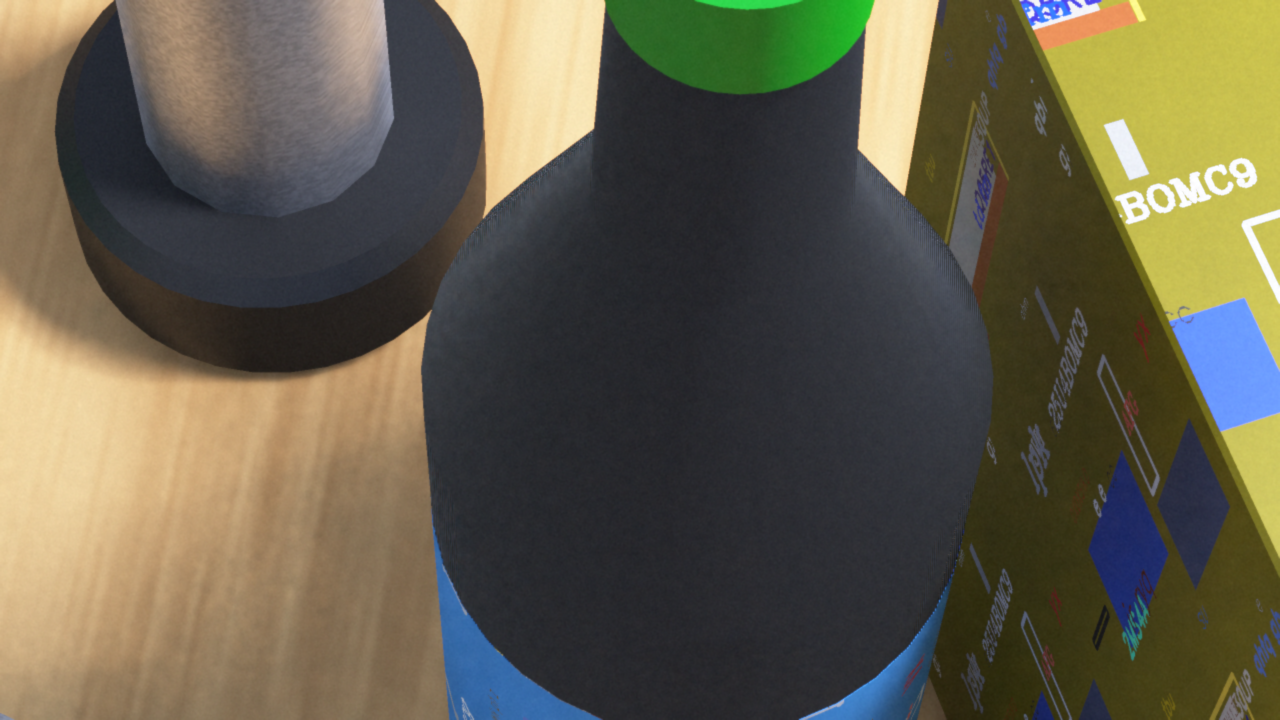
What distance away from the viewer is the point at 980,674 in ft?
2.008

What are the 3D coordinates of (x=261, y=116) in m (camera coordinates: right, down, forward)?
(-0.066, -0.042, 0.620)

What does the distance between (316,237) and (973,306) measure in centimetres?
20.6

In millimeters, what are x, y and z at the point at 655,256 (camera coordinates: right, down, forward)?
(2, -12, 414)

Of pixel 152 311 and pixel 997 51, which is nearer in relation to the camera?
pixel 997 51

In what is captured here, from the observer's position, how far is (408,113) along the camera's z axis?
2.175ft

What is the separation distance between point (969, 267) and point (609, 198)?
0.137 metres

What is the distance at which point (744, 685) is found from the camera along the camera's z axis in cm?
47.1

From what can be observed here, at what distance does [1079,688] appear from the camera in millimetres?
551

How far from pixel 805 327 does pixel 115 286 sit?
0.270 metres

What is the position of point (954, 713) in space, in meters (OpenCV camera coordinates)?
(0.057, 0.064, 0.641)

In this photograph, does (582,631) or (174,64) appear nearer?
(582,631)

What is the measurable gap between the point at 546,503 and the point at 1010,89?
94 millimetres

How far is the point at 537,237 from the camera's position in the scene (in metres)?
0.439

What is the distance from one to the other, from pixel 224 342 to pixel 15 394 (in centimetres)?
4.4

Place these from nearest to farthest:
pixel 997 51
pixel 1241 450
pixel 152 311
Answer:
pixel 1241 450
pixel 997 51
pixel 152 311

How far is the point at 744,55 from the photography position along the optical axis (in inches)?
14.59

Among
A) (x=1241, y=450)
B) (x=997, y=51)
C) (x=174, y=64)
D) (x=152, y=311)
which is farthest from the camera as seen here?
(x=152, y=311)

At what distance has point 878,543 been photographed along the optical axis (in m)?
0.454

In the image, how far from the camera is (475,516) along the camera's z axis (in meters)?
0.461

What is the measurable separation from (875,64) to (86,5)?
158 millimetres

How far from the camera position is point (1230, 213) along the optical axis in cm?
46.4

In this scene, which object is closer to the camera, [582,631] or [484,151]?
[582,631]
